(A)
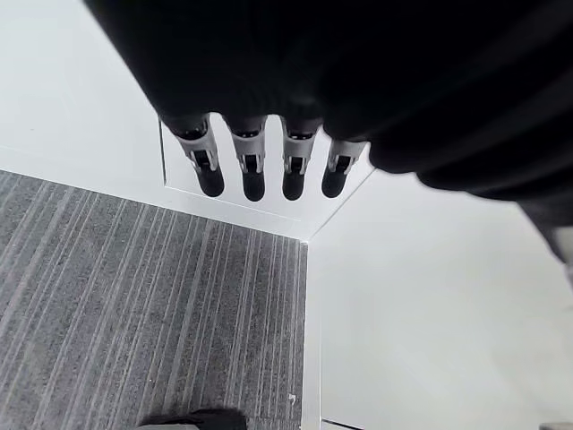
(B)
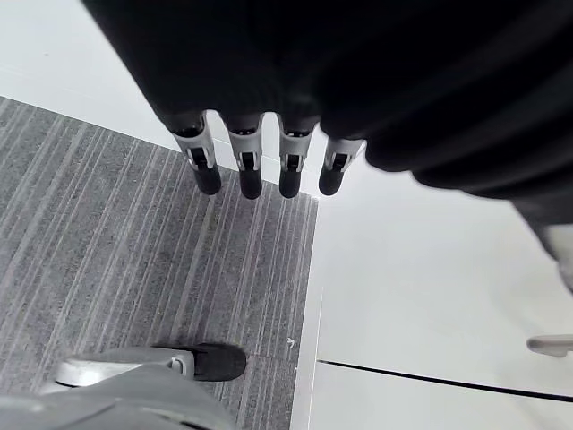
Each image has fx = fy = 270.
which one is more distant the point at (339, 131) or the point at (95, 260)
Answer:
the point at (95, 260)
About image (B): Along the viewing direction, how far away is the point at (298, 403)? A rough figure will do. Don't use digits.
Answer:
fifty-five centimetres
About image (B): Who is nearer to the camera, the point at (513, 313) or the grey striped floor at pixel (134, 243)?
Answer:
the point at (513, 313)
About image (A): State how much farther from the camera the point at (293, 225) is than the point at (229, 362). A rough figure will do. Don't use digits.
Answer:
thirteen centimetres
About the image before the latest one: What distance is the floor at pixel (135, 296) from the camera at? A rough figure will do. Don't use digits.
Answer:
fifty-nine centimetres
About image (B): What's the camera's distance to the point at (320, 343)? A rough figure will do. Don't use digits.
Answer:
fifty-three centimetres
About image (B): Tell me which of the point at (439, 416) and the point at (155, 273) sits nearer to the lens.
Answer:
the point at (439, 416)
